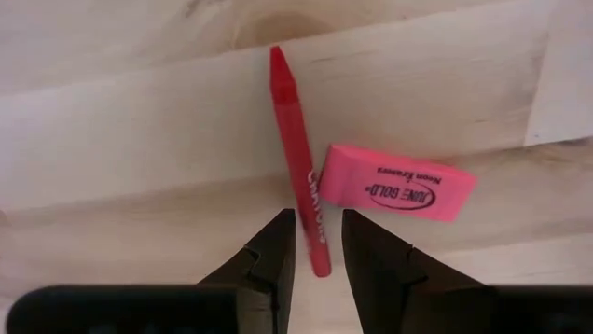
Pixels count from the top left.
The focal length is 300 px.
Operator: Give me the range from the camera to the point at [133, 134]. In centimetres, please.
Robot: 10 cm
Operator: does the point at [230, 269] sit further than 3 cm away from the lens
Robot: Yes
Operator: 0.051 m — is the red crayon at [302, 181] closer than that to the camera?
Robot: No
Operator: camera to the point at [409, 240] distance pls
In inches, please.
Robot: 5 in
